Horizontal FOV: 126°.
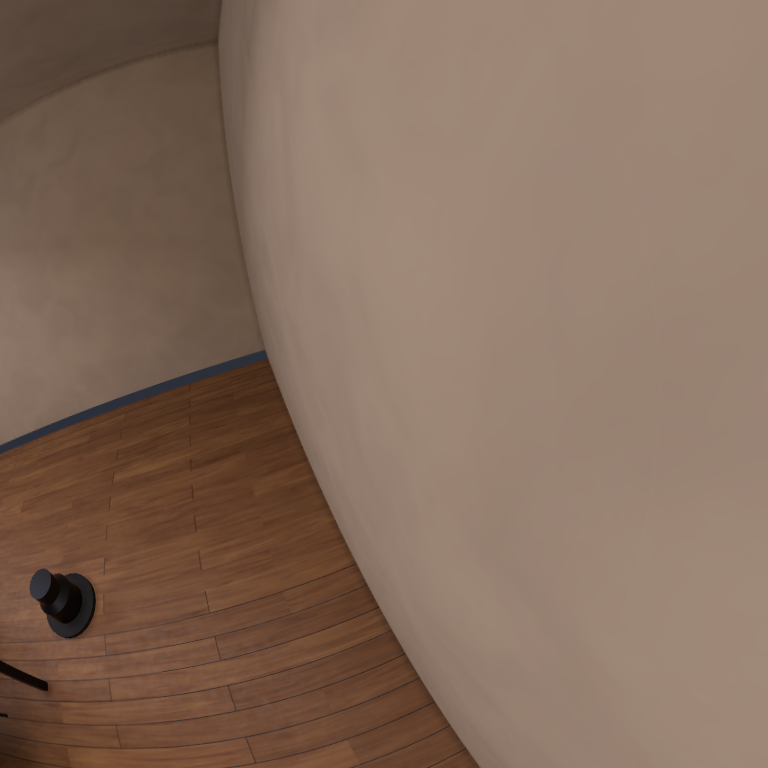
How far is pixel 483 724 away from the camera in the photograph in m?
0.472

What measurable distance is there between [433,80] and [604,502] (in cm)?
26.1

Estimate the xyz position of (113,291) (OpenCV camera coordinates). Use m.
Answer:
(-2.374, -0.812, 2.339)

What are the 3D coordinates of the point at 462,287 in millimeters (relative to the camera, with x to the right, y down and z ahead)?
(50, -61, 212)

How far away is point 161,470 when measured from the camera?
206.4 cm

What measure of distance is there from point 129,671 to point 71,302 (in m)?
2.892

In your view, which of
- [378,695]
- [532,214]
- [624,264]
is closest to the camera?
[624,264]

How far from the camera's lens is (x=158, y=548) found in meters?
1.568

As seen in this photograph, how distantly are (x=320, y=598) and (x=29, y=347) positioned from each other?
11.232ft

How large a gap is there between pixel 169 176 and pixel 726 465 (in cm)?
325.1

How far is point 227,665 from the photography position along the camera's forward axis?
1089 mm

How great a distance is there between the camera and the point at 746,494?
74mm

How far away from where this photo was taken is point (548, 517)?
19.3cm

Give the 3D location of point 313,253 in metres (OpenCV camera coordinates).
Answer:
(-0.113, -0.210, 0.525)

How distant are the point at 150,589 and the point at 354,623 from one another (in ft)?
3.700

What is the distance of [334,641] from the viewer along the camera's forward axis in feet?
4.033

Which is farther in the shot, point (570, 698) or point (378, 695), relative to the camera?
point (378, 695)

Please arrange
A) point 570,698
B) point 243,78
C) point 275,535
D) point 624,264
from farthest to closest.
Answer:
point 275,535 → point 243,78 → point 570,698 → point 624,264

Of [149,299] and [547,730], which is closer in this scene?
[547,730]

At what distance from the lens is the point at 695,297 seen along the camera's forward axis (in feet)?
0.274

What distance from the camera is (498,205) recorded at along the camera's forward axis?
0.519 ft

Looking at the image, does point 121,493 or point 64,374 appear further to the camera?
point 64,374

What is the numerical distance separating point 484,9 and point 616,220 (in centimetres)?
13.2
